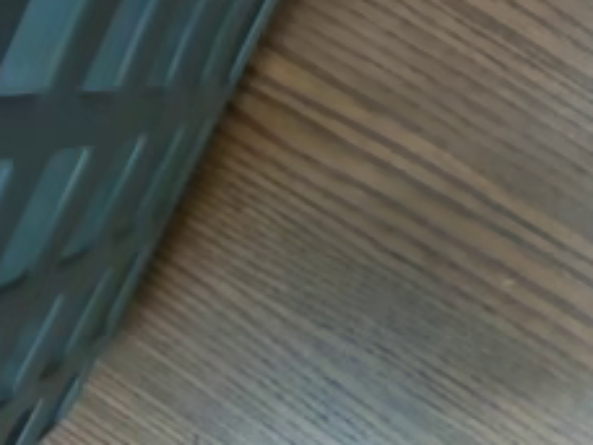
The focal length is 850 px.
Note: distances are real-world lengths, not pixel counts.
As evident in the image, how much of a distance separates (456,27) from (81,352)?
13.7cm

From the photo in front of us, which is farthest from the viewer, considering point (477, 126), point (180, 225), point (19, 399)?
point (180, 225)

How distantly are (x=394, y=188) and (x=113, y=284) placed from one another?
8.2 cm

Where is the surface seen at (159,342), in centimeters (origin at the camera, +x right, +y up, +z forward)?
(-4.1, -3.8, 28.0)

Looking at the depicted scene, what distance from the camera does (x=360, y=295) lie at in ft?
0.847

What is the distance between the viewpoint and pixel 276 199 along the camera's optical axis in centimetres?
26.2

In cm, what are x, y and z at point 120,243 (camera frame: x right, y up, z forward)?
(-4.2, -0.5, 22.2)

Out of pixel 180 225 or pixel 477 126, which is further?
pixel 180 225

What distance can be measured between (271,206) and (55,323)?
7.9 centimetres

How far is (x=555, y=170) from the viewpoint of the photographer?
23.5 centimetres

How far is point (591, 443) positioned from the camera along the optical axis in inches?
9.53

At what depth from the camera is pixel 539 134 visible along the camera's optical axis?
23.6 centimetres

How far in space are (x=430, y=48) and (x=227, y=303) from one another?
0.328ft

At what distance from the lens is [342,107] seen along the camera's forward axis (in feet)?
0.828

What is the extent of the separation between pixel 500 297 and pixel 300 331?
6.3 centimetres

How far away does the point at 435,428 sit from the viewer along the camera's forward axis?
10.09 inches

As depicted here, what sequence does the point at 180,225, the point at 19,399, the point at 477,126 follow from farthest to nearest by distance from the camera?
1. the point at 180,225
2. the point at 477,126
3. the point at 19,399

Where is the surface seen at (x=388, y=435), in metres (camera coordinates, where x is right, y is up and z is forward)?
(0.029, -0.066, 0.261)

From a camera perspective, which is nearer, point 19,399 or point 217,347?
point 19,399

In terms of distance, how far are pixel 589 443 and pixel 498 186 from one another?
0.271 feet

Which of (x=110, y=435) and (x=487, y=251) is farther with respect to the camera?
(x=110, y=435)

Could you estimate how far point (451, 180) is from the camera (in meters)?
0.245

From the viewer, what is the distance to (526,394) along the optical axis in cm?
24.6
